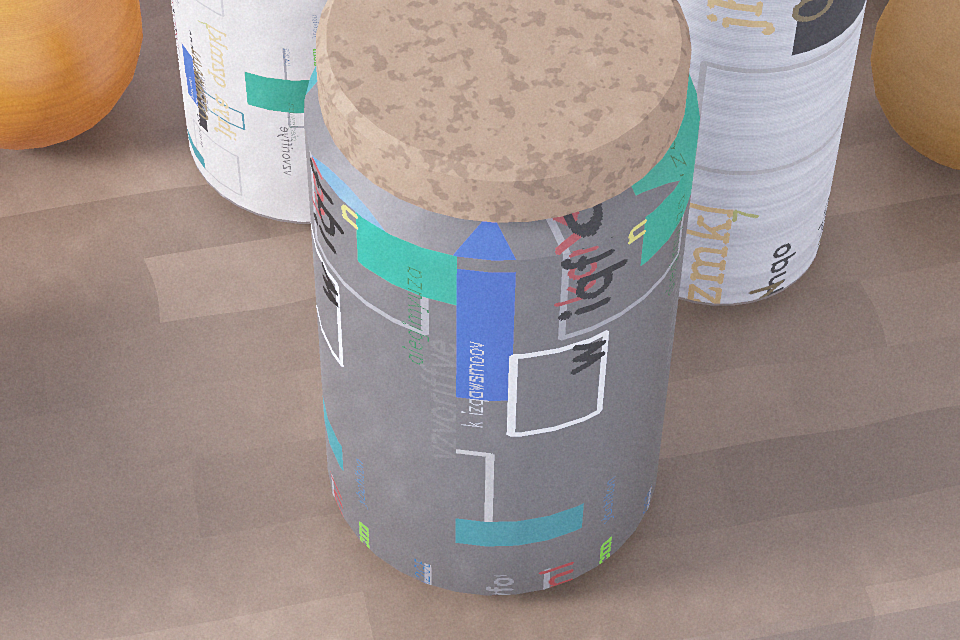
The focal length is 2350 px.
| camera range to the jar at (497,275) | 430 mm |
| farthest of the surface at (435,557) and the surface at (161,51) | the surface at (161,51) |
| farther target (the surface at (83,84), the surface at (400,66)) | the surface at (83,84) |
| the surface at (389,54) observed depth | 432 mm |
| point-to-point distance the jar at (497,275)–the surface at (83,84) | 183 mm |
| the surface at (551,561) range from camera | 509 mm |
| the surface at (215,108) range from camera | 565 mm |
